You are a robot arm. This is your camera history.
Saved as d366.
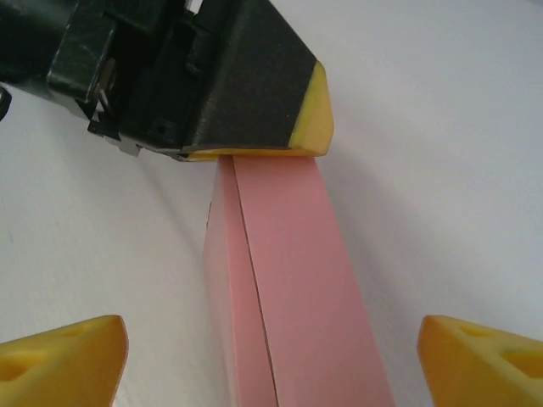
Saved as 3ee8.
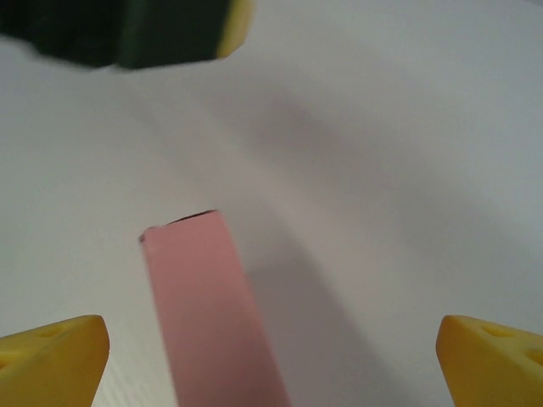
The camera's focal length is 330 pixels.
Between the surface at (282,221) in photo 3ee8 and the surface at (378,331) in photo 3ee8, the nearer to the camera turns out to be the surface at (378,331) in photo 3ee8.
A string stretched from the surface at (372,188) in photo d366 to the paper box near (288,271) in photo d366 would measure 175 mm.
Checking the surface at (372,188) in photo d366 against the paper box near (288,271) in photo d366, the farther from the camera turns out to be the surface at (372,188) in photo d366.
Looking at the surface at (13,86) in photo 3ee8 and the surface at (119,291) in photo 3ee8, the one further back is the surface at (13,86) in photo 3ee8.
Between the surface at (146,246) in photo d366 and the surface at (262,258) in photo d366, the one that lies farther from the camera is the surface at (146,246) in photo d366.
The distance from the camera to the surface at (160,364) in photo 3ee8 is 234 mm.
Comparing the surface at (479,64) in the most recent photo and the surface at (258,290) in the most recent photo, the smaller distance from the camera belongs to the surface at (258,290) in the most recent photo.
